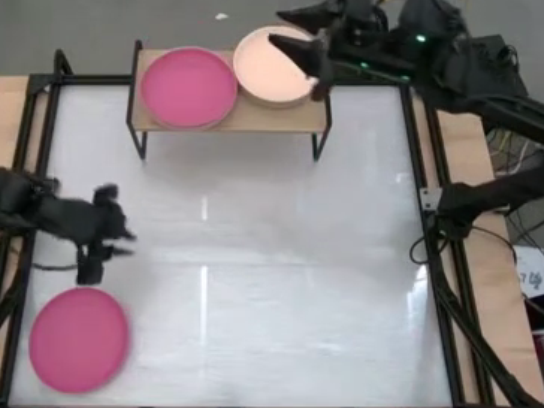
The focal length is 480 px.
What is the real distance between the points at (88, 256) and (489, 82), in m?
0.67
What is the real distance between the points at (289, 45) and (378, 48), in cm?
11.9
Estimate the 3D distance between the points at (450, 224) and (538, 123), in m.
0.34
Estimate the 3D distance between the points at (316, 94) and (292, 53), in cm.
7.3
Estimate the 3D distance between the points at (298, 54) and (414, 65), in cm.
15.5
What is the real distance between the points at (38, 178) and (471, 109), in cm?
64.7
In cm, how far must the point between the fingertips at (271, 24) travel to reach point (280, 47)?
3.7
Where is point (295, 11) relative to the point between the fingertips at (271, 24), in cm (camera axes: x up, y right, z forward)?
2.0, 3.4, 0.2
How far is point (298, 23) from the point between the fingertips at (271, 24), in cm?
4.5
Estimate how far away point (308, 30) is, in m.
0.70
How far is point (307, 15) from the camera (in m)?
0.67
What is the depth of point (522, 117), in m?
0.62
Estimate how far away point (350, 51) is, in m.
0.63
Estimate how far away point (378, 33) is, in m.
0.64
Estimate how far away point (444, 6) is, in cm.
57.6
